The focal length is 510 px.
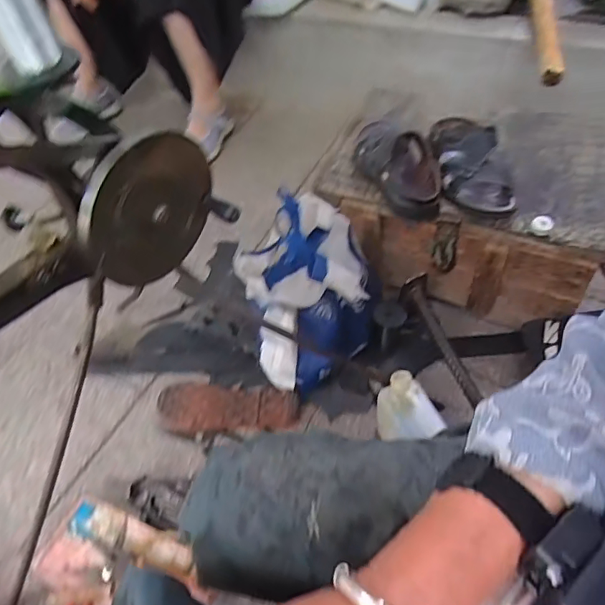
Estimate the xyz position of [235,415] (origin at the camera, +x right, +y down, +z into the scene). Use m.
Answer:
(-0.112, 0.189, 0.858)

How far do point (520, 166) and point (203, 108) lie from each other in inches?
32.85

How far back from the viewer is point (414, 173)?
0.827m

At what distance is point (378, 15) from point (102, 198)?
2.699ft

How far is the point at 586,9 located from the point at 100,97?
3.934 ft

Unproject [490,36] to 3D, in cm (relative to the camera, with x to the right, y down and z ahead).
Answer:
(33.2, -46.9, 90.4)

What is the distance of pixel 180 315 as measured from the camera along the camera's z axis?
1.030 m

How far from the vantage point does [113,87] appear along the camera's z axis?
4.696 ft

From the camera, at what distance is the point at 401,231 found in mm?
855

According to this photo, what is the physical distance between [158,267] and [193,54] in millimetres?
803

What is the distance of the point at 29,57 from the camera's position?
376mm

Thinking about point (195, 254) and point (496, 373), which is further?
point (195, 254)

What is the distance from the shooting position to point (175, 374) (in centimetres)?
93.1

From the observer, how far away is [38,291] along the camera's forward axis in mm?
483

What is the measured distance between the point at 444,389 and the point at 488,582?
650 mm

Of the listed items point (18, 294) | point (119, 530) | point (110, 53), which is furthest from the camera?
point (110, 53)

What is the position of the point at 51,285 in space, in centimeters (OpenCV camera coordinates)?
(-23.9, -1.6, 49.0)

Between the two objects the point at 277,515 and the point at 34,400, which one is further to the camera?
the point at 34,400

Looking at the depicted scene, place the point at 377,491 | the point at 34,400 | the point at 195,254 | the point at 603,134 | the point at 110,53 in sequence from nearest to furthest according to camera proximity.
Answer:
the point at 377,491 < the point at 603,134 < the point at 34,400 < the point at 195,254 < the point at 110,53

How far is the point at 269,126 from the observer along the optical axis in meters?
1.240

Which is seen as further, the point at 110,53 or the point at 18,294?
the point at 110,53

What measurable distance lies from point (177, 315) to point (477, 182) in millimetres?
613

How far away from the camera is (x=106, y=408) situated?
2.914 feet
